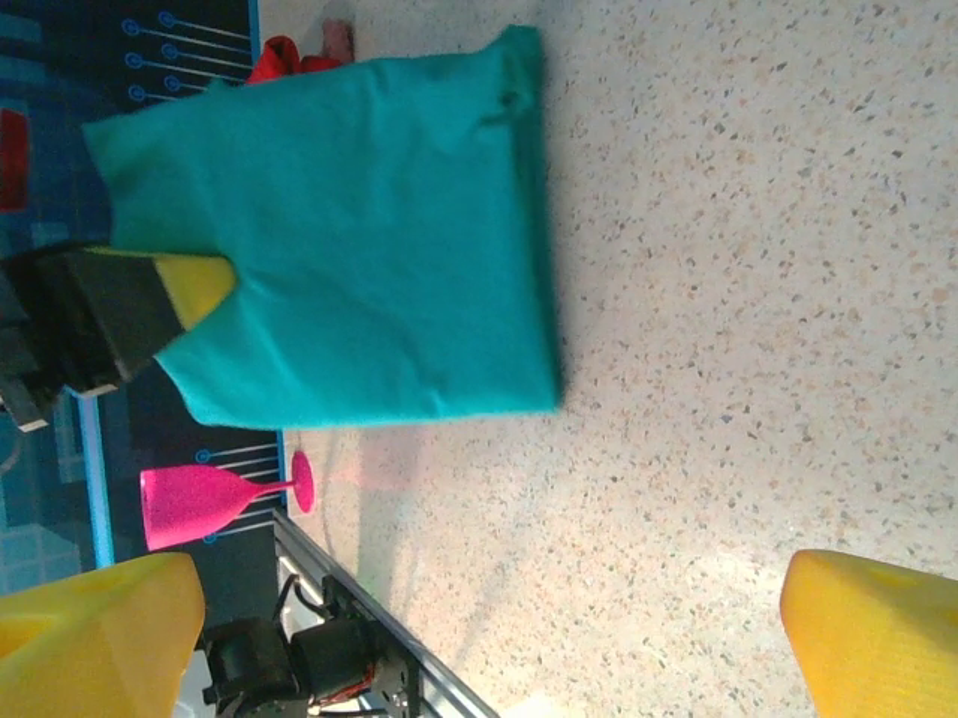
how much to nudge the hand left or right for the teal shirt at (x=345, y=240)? For the teal shirt: 2.7 in left.
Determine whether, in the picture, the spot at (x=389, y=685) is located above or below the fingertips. The spot at (x=389, y=685) appears below the fingertips in the picture.
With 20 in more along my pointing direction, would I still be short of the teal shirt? no
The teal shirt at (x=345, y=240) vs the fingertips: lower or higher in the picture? The teal shirt at (x=345, y=240) is higher in the picture.
